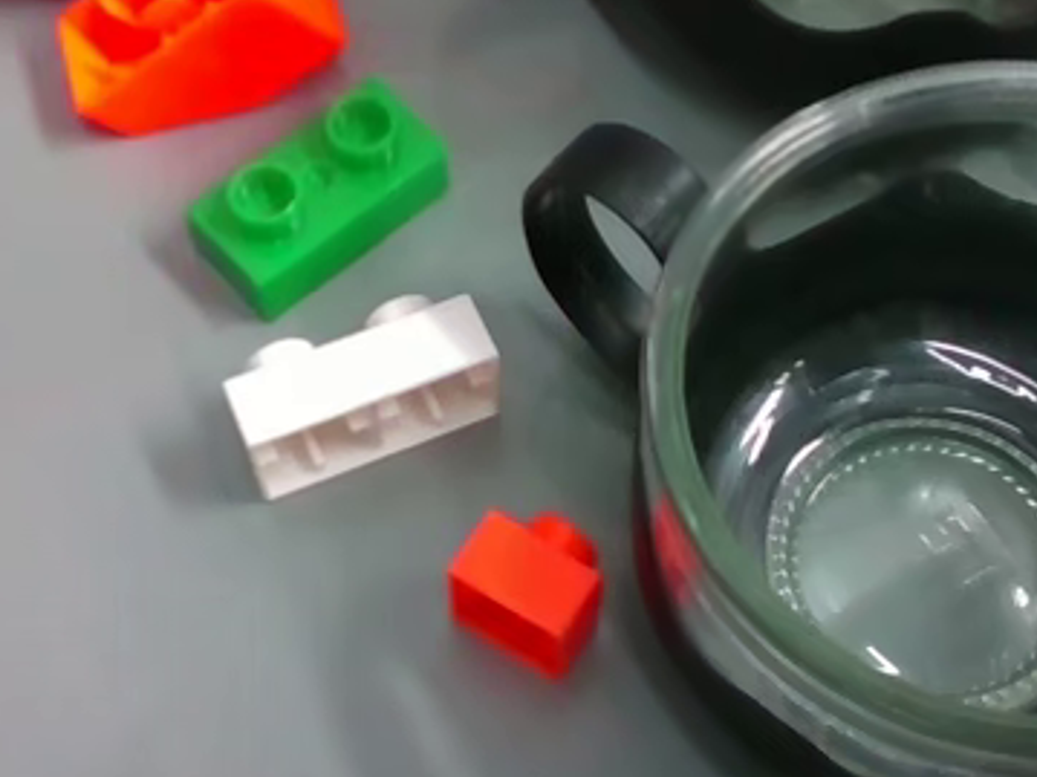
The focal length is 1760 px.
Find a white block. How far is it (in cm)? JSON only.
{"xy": [322, 408], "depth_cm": 21.0}
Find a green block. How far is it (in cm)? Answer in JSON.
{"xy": [322, 197], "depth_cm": 22.6}
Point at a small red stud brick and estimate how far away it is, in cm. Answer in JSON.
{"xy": [521, 582], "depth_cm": 20.1}
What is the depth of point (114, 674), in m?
0.210
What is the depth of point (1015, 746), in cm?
16.0
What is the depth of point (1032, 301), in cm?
20.8
